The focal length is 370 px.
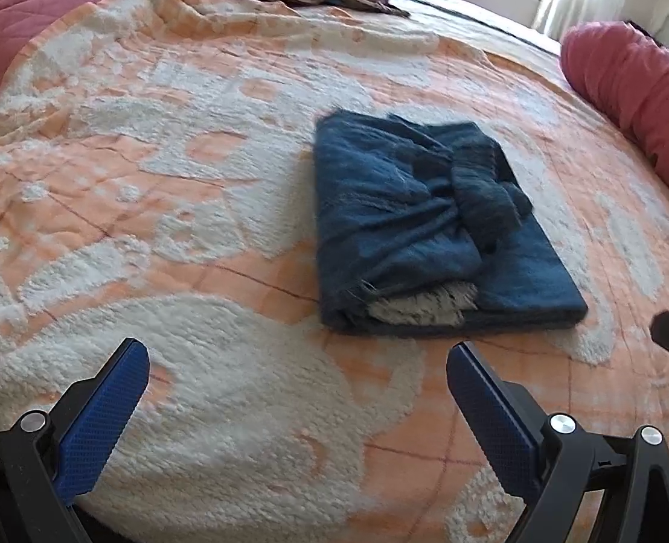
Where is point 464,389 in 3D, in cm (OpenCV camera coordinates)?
(4.0, 3.6, 10.5)

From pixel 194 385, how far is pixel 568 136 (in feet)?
2.090

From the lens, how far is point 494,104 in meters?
0.498

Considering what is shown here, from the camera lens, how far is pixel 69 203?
0.207 metres

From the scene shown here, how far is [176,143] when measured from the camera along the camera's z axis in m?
0.288

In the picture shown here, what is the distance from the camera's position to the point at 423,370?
0.639ft

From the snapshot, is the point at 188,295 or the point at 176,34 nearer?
the point at 188,295

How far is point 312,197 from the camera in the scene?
0.272 m

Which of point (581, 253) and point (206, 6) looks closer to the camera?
point (581, 253)

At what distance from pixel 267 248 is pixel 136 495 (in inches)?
6.40

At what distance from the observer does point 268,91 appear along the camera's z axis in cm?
37.5

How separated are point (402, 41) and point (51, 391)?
0.657m

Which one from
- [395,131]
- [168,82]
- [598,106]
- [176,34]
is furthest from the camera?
[598,106]

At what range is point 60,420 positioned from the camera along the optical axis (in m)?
0.063

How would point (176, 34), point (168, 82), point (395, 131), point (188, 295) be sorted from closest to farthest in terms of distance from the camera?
1. point (188, 295)
2. point (395, 131)
3. point (168, 82)
4. point (176, 34)

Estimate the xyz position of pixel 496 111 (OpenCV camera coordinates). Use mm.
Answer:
(248, -231, 480)

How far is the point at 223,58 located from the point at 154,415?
1.472 ft

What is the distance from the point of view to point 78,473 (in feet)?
0.194

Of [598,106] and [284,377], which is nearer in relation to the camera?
[284,377]

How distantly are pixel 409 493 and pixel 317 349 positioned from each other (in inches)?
3.52

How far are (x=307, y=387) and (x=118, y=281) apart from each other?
0.398 feet

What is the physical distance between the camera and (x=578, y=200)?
379 mm

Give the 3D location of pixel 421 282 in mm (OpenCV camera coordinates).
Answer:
(42, 5, 177)
